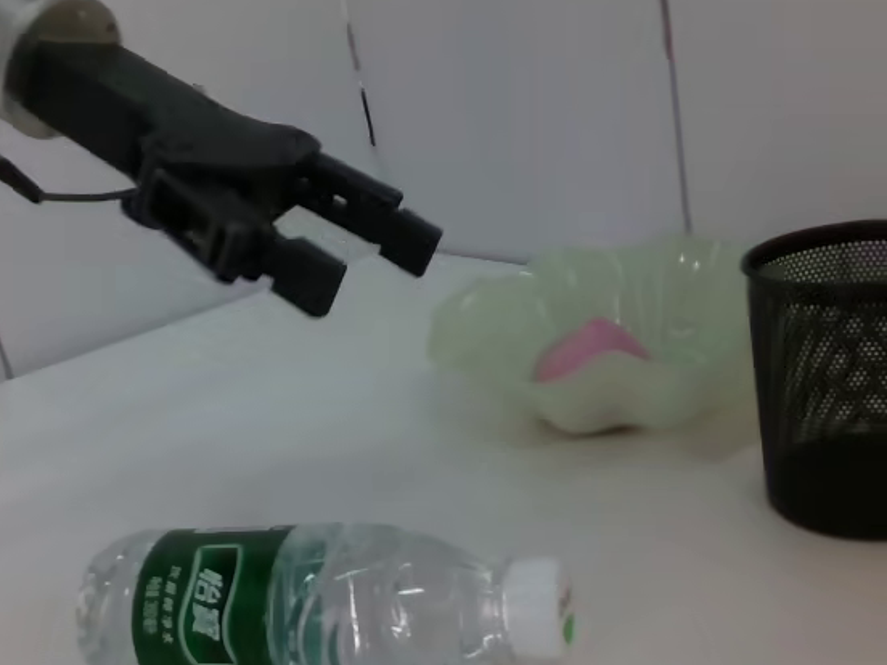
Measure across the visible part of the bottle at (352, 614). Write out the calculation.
Real size ≈ 17.8 cm
Opposite edges: (77, 614), (572, 614)
Size in the image = 572 - 77 = 495 px
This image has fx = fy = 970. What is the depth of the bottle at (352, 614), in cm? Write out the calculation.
Depth = focal length × real size / size in the image = 970 × 17.8 / 495 = 34.9 cm
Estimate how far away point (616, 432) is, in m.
0.503
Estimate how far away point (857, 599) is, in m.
0.340
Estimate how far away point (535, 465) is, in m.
0.488
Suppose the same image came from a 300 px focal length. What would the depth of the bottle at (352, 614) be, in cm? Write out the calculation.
Depth = focal length × real size / size in the image = 300 × 17.8 / 495 = 10.8 cm
